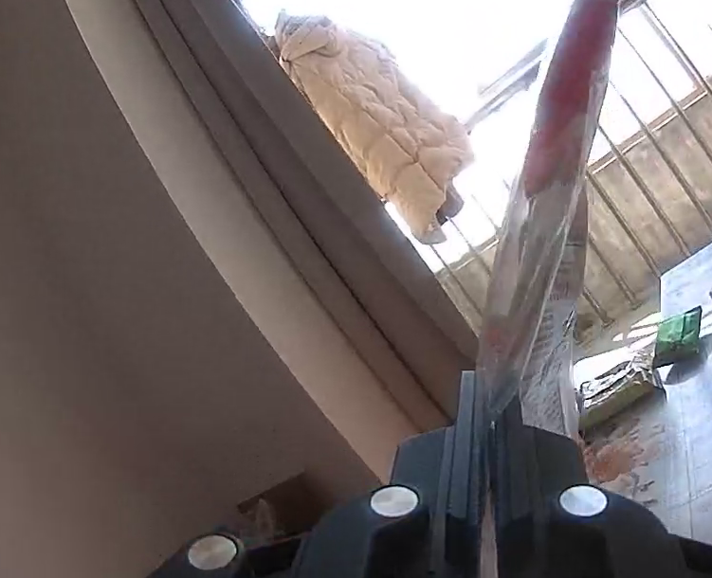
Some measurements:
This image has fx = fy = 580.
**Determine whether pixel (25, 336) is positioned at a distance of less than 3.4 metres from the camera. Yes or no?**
Yes.

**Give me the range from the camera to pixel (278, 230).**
1.4 metres.

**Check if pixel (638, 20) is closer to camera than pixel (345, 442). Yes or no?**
No.

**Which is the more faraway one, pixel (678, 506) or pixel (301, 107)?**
Pixel (301, 107).

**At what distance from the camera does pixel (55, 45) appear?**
1.3 metres.

